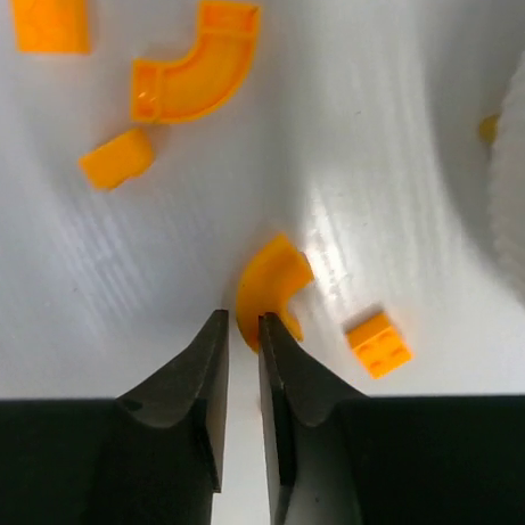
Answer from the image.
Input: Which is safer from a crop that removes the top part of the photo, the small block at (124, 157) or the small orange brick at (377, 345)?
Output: The small orange brick
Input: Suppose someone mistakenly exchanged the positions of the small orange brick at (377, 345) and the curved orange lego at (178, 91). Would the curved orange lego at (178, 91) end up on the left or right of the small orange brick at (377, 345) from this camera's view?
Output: Right
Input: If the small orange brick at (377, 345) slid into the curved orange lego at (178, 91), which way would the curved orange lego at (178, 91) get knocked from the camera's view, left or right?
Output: Left
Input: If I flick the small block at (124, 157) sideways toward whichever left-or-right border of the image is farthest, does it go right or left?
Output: Right
